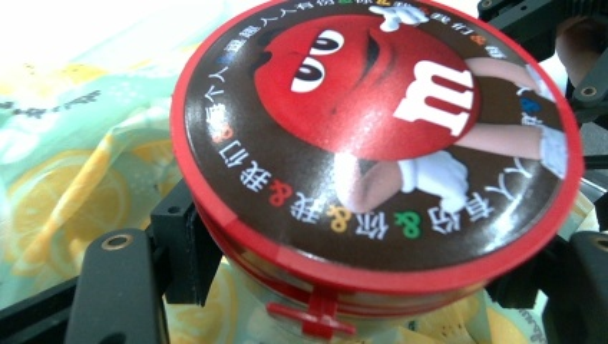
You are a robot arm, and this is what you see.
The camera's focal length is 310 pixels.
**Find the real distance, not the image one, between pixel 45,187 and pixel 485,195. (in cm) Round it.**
around 13cm

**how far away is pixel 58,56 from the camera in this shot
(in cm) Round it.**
around 20cm

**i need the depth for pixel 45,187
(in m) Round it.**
around 0.11m

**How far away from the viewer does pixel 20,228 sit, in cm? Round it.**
around 10cm

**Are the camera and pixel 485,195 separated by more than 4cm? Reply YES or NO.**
YES

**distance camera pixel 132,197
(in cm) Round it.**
around 14cm

